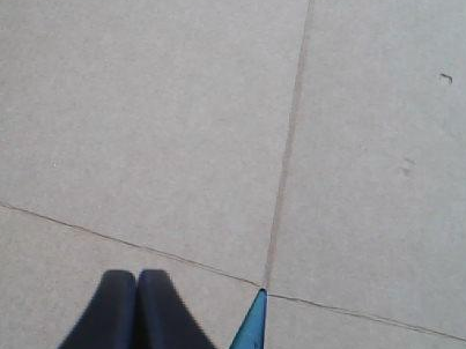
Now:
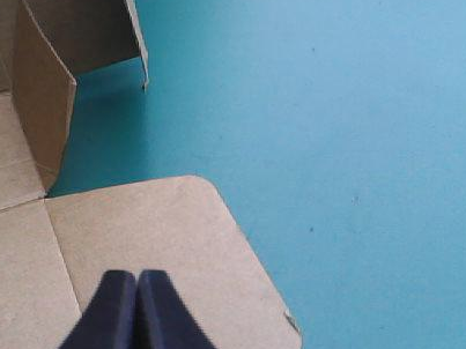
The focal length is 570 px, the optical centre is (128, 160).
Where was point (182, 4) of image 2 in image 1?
out of view
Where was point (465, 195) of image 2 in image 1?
out of view
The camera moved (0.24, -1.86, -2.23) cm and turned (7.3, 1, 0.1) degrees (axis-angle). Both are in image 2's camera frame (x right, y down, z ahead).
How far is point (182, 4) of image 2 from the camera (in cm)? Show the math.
Same point in image 1: out of view, so can't triangulate
Depth by eye ≈ 49.7 cm
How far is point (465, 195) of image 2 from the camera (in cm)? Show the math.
Same point in image 1: out of view, so can't triangulate
Depth by eye ≈ 34.3 cm
